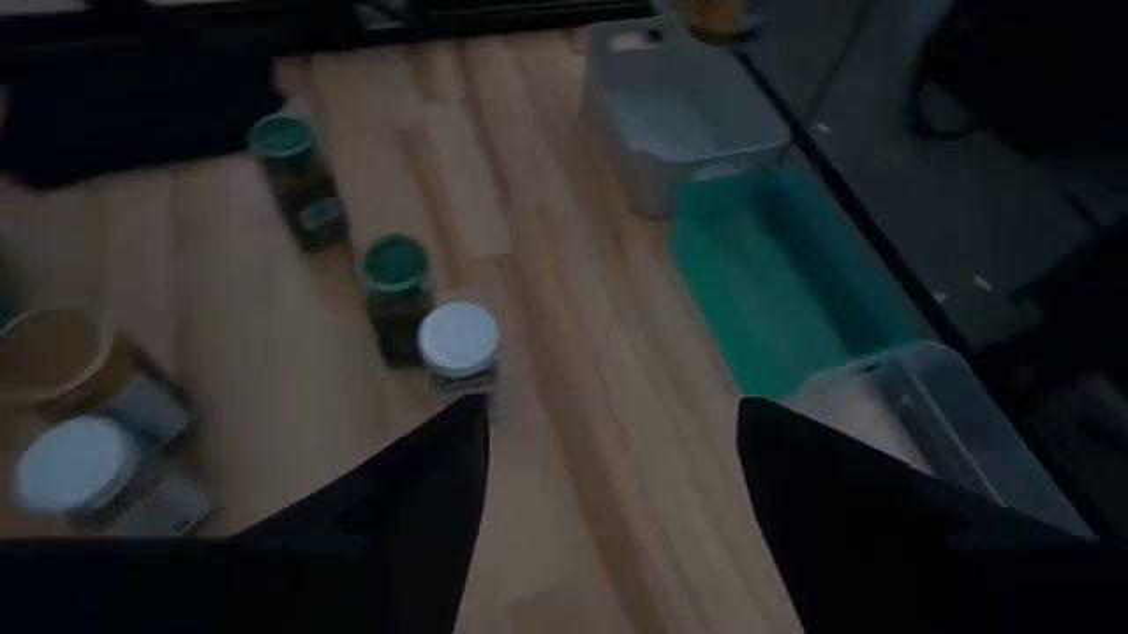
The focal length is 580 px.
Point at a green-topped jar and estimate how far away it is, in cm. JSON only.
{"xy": [284, 141], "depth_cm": 39.9}
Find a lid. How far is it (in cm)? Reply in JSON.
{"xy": [460, 335], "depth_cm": 33.7}
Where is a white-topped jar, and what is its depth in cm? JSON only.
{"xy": [99, 481], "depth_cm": 27.1}
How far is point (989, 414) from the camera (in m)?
0.392
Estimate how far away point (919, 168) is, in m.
1.958
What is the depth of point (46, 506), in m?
0.263
